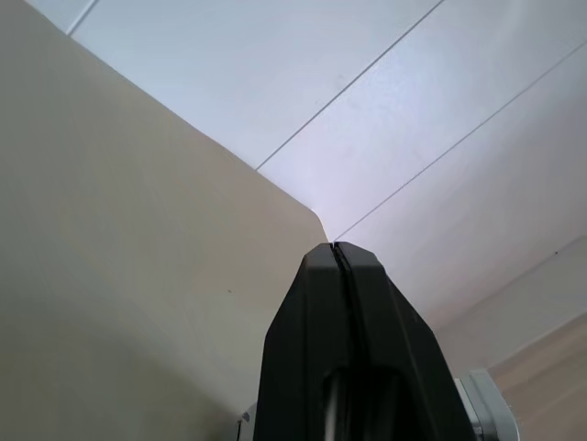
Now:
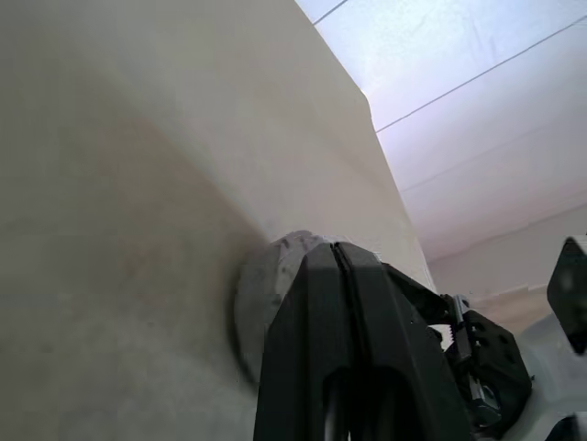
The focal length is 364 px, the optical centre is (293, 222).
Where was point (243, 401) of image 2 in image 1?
out of view
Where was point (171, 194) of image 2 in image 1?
[121, 429]
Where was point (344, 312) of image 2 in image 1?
on the gripper
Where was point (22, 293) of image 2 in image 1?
out of view
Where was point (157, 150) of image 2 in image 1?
[105, 390]
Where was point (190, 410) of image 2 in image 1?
out of view
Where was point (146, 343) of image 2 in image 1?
out of view
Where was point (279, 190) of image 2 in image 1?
[227, 366]
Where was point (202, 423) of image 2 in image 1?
out of view
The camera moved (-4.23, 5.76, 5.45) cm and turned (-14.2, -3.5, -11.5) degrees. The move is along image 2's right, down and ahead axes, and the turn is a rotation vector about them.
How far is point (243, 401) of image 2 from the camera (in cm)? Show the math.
Match in image 1: out of view, so can't triangulate
Depth by eye ~ 15.9 cm
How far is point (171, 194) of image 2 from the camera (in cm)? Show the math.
Match in image 1: (121, 429)
Lens distortion: small
Corrected for the turn = (121, 429) rotated by (14.2, 3.5, 11.5) degrees = (136, 289)
Parallax in y = 289 - 194 = 95 px
Pixels from centre = 289 - 222 = 67 px
Depth = (focal length * move down - pixels from centre * move ahead) / parallax = (364 * 5.76 - 67 * 5.45) / 95 = (2096.64 - 365.15) / 95 = 1731.49 / 95 = 18.2 cm
